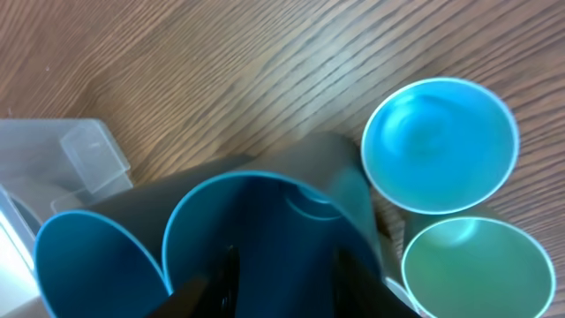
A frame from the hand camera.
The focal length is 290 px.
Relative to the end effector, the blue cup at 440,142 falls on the right.
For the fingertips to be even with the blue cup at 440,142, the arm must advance 6 inches.
